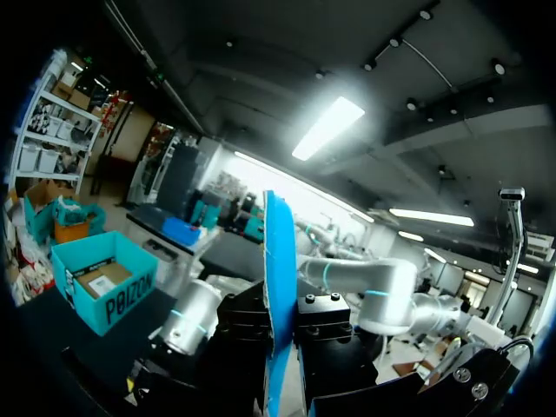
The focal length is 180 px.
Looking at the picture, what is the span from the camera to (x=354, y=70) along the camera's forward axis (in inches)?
63.11

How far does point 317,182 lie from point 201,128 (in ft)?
12.115

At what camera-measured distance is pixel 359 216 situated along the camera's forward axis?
541.6 cm

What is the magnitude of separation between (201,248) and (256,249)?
964 millimetres

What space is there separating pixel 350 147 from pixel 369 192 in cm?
213.0

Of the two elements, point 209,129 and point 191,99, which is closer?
point 191,99

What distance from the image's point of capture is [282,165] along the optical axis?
4954 mm

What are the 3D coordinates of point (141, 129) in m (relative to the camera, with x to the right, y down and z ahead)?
(-3.672, -2.165, 3.302)

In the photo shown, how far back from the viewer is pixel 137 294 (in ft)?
1.591

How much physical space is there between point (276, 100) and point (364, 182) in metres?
3.041

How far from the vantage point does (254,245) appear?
2.560 m

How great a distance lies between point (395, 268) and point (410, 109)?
230.2 cm

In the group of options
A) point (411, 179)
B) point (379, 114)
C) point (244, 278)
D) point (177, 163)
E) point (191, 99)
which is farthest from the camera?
point (191, 99)

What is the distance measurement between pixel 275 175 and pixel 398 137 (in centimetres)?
359.3

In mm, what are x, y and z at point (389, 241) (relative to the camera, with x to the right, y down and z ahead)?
(3598, 956, 5448)

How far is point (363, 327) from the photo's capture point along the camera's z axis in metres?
0.324

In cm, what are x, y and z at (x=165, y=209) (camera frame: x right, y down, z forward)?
(-136.6, -4.6, 181.6)

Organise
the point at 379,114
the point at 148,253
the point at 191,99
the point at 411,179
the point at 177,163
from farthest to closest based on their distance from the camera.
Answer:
1. the point at 191,99
2. the point at 411,179
3. the point at 379,114
4. the point at 177,163
5. the point at 148,253

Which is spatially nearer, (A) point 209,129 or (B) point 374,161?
(B) point 374,161

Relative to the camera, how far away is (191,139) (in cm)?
464.8

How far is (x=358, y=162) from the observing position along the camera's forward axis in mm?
3184

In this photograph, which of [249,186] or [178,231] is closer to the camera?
[178,231]

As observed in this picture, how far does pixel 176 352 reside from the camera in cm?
27.2
